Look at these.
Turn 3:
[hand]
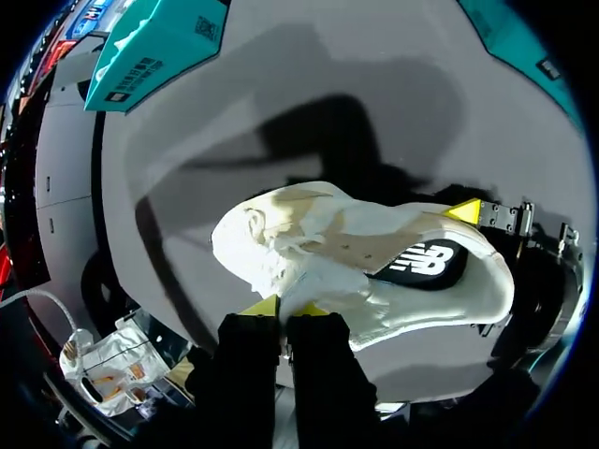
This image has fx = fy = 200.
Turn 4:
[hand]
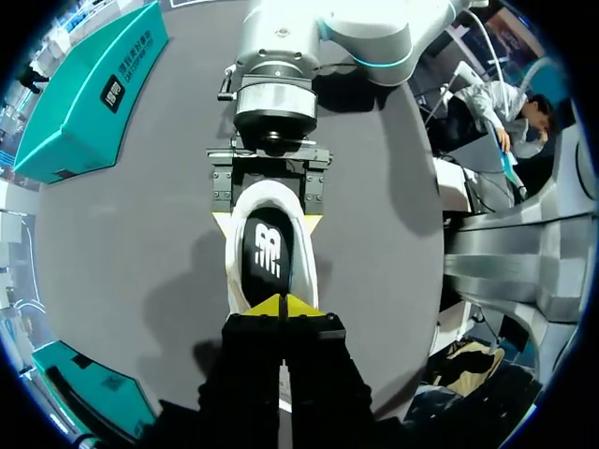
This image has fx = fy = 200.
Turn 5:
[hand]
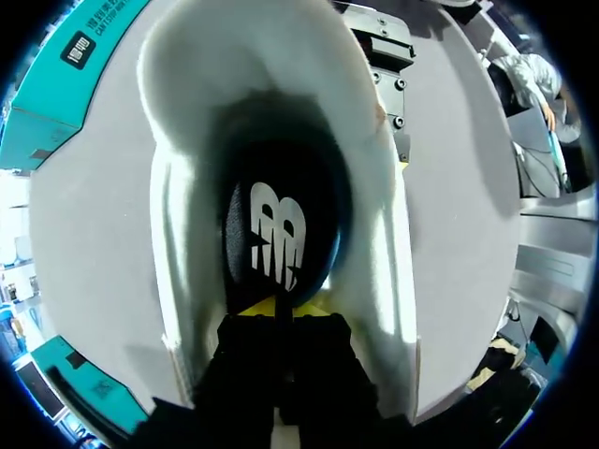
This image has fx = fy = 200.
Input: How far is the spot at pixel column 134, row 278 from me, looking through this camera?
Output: 13.6cm
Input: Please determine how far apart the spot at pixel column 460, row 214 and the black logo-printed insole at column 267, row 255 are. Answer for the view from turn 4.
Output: 86.9cm
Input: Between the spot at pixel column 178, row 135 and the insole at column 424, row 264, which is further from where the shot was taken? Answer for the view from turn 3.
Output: the spot at pixel column 178, row 135
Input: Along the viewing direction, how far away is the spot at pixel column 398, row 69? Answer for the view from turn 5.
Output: 6.7cm
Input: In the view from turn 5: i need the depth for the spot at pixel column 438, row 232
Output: 13.8cm
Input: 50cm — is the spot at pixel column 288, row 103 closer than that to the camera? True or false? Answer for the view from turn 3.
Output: true
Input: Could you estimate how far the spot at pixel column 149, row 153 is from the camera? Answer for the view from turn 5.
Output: 12.9cm
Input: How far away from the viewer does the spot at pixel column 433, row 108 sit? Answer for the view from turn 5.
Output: 12.9cm
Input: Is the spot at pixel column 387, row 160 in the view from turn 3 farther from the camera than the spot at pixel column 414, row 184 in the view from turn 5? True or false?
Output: true
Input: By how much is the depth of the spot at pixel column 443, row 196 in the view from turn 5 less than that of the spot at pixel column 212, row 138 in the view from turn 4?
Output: 12.4cm
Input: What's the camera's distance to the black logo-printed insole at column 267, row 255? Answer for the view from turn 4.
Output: 21.8cm
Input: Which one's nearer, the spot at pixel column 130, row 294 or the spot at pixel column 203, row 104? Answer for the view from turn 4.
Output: the spot at pixel column 130, row 294
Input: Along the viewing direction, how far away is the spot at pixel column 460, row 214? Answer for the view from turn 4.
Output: 63.5cm
